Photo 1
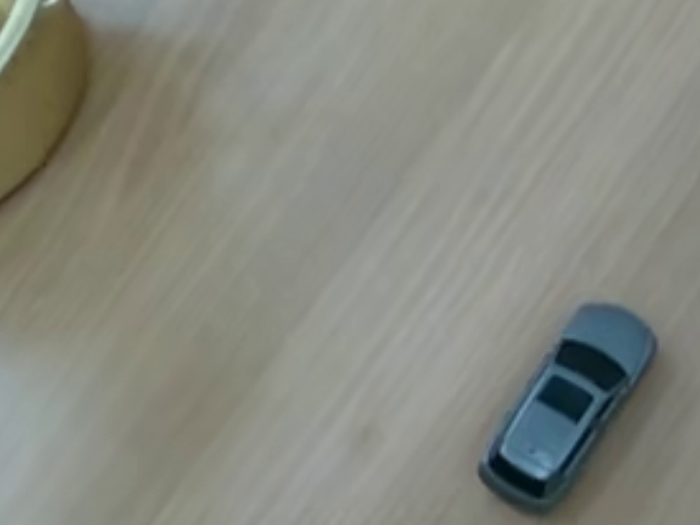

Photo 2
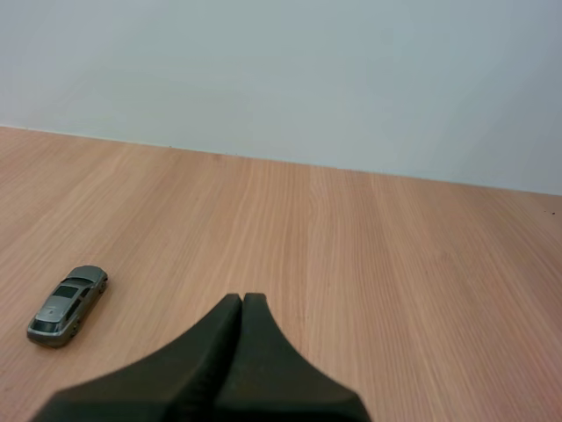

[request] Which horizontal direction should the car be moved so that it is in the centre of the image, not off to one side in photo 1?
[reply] Left
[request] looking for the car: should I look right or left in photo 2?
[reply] Left
